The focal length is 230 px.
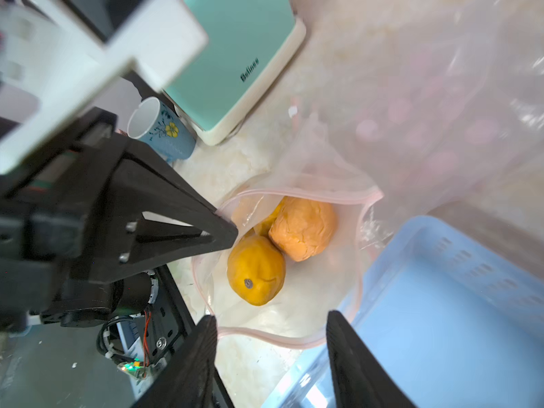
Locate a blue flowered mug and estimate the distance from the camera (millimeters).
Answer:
[161,131], 393 millimeters

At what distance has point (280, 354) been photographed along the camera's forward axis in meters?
0.281

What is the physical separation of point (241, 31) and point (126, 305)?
413 millimetres

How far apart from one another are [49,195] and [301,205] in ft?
0.621

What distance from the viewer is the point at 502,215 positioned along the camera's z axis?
230mm

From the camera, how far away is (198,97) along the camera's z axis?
0.361 meters

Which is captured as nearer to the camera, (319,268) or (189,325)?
(319,268)

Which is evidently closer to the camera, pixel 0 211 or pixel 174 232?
pixel 0 211

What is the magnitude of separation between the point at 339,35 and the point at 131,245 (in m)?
0.451

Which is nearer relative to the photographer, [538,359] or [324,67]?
[538,359]

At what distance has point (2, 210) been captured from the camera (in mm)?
72

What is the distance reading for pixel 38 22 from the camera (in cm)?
7.5

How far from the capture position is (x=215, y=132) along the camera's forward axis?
1.351 ft

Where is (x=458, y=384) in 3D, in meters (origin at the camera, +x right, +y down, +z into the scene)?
(0.165, 0.149, 0.208)

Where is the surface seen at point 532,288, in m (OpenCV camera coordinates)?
(0.173, 0.052, 0.154)

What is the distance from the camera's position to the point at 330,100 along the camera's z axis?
36.2cm

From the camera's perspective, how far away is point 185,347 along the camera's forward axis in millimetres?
76

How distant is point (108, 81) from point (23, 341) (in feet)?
2.366
